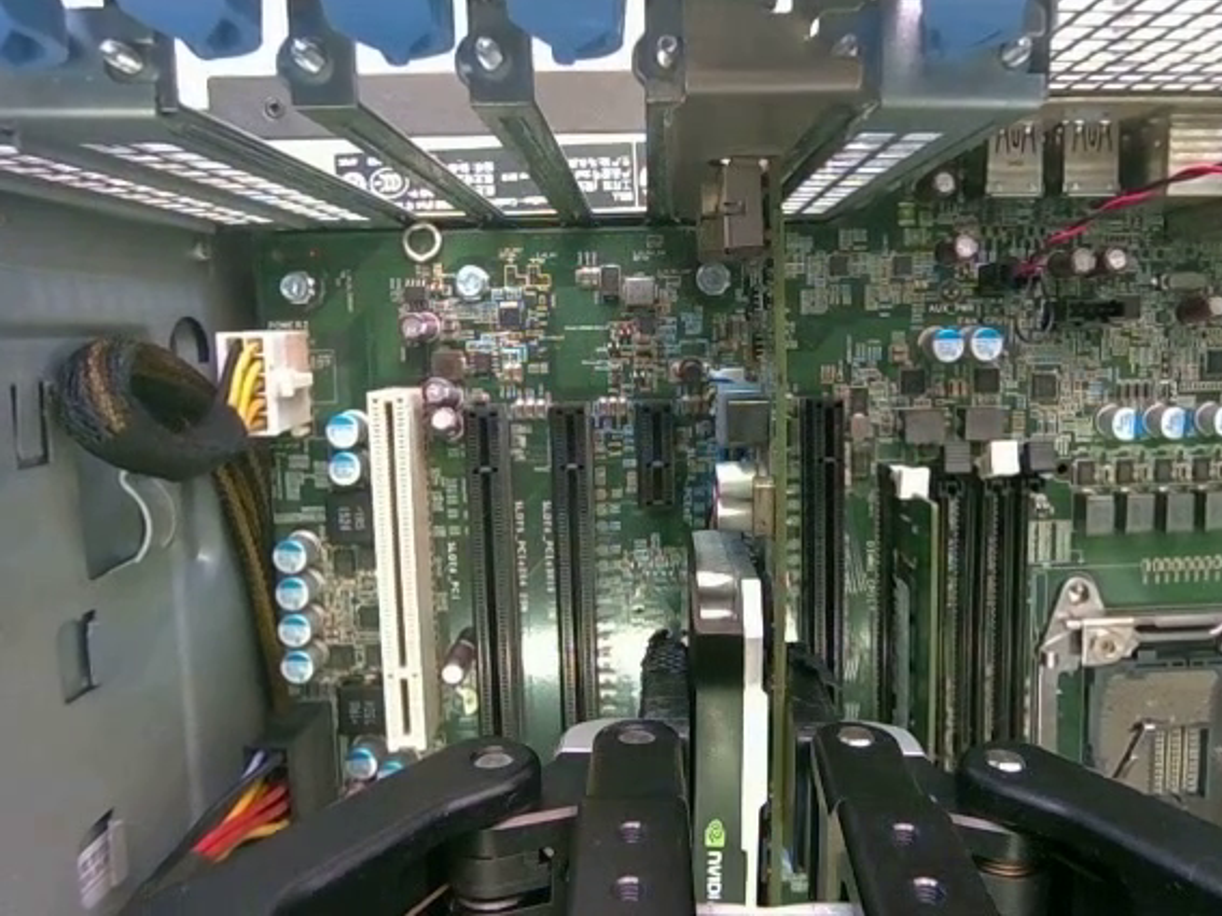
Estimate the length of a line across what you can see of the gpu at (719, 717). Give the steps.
Physical span ~ 1.2 cm
Opposite edges: (692, 718), (768, 716)
Span in the image = sqrt((768 - 692)**2 + (718 - 716)**2) = 76 px
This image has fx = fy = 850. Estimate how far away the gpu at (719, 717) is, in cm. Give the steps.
Distance from the camera = focal length * physical span / span in the image = 850 * 1.2 / 76 = 13.4 cm
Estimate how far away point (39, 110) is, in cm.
9.5
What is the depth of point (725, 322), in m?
0.209
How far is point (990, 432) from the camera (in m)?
0.210
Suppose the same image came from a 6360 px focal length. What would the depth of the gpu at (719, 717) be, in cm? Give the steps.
Distance from the camera = focal length * physical span / span in the image = 6360 * 1.2 / 76 = 100.4 cm
